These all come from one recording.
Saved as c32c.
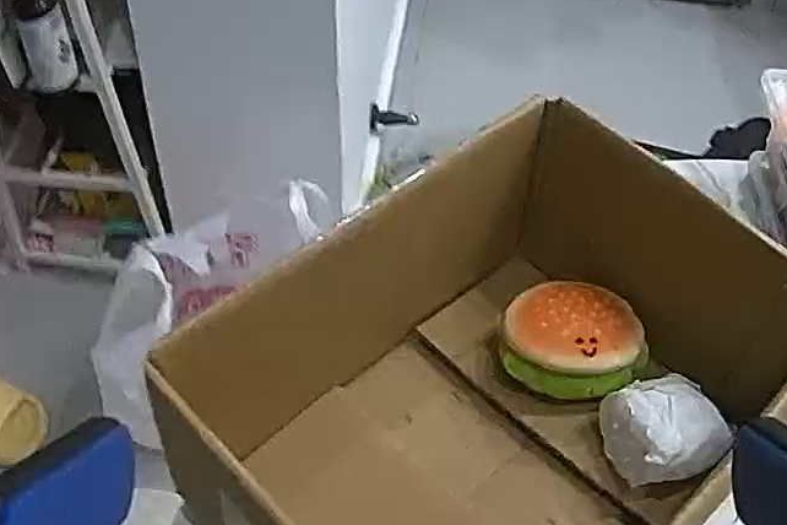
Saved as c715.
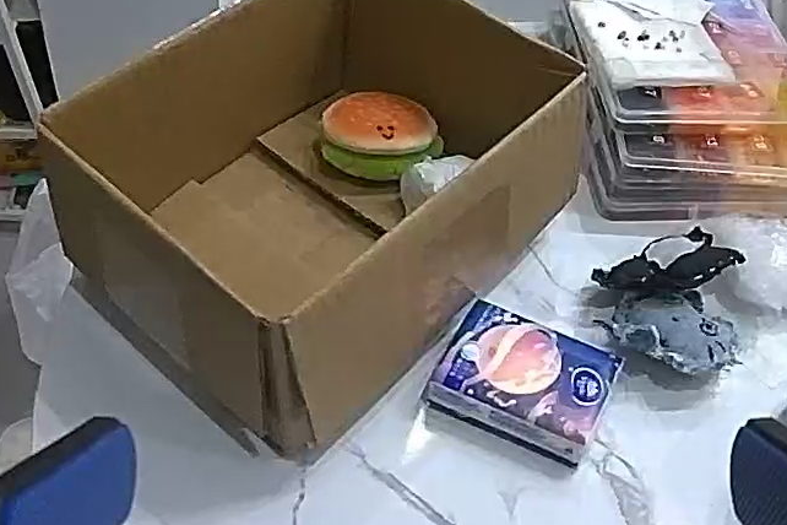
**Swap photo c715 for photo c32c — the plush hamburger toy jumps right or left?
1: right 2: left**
1

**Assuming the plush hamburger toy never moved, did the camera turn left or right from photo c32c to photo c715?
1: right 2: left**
1

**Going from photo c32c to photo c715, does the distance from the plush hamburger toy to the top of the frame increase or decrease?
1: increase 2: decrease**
2

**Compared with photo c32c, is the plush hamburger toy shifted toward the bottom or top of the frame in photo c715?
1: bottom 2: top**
2

